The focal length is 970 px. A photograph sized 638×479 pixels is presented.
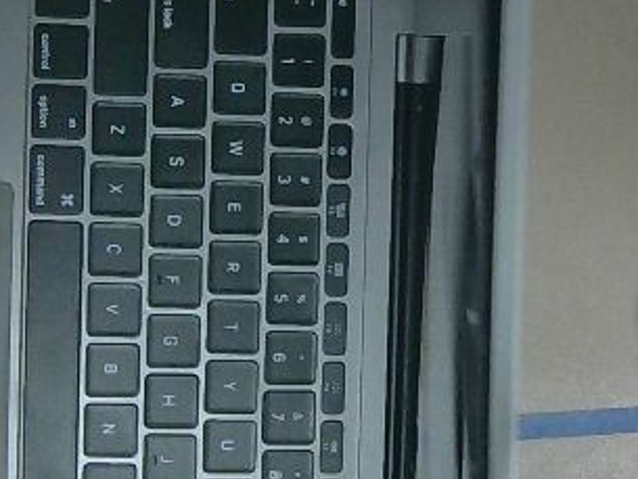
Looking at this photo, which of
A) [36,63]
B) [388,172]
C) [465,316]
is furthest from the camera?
[388,172]

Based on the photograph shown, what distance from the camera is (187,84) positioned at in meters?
0.33

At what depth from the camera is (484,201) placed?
0.392ft

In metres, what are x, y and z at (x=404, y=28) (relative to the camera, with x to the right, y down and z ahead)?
(0.030, -0.075, 0.339)

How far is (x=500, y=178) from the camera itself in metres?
0.12

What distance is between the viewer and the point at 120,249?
1.087ft

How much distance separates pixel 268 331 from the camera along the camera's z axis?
0.34 metres

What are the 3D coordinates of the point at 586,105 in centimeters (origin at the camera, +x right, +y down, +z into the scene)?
(10.0, -5.0, 35.7)

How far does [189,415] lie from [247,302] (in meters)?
0.04

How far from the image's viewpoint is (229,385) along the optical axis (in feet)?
1.12

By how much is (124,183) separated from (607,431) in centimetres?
20.1

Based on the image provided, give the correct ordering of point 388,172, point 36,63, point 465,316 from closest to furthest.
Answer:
point 465,316, point 36,63, point 388,172

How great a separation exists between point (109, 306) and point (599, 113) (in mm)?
189

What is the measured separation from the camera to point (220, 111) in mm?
332

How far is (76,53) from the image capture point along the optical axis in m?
0.32

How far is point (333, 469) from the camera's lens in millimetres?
349

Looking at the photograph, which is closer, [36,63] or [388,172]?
[36,63]

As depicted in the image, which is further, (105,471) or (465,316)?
(105,471)

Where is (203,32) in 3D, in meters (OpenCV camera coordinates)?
(-0.039, -0.070, 0.329)

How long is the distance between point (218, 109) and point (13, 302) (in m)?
0.09

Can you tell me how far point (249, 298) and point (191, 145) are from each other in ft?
0.18
